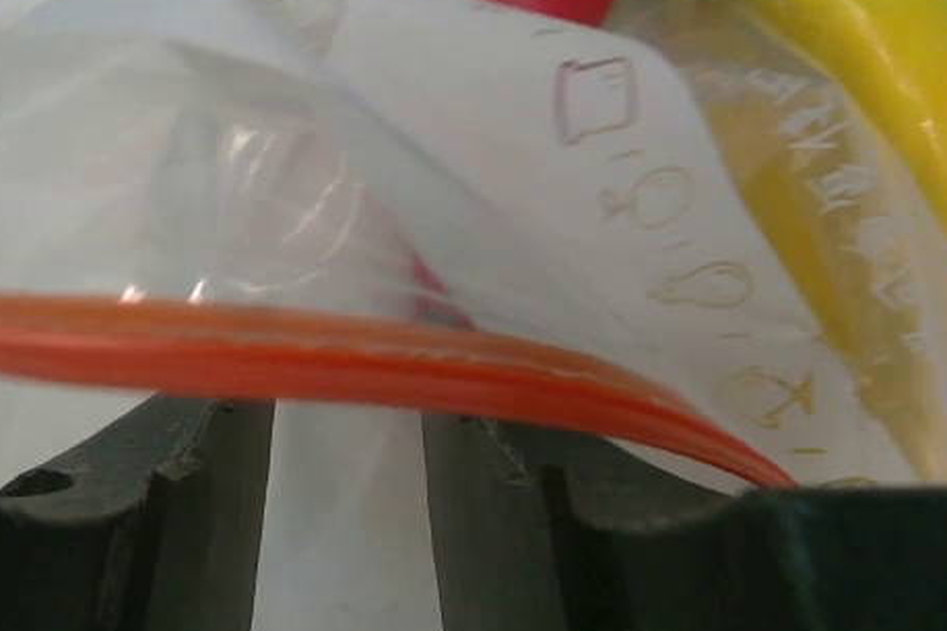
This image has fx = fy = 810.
<question>If you slide a sheet of paper down over the printed photo from its top edge, which of the red-orange zip strip at pixel x=205, y=335 or the white label at pixel x=615, y=194 gets hidden first?</question>
<answer>The white label</answer>
<question>Suppose the white label at pixel x=615, y=194 stays put and the banana at pixel x=896, y=91 gets nudged away from it. Seen from the camera, does the banana at pixel x=896, y=91 slide left or right?</question>
<answer>Right</answer>
<question>Copying the photo's arrangement of the banana at pixel x=896, y=91 and the red-orange zip strip at pixel x=205, y=335 onto a shelf, which side would the banana at pixel x=896, y=91 occupy, left or right?</question>
<answer>Right</answer>
<question>Which would a vertical shutter slit moving right-to-left across the frame expose first, the red-orange zip strip at pixel x=205, y=335 or the white label at pixel x=615, y=194?</question>
<answer>The white label</answer>
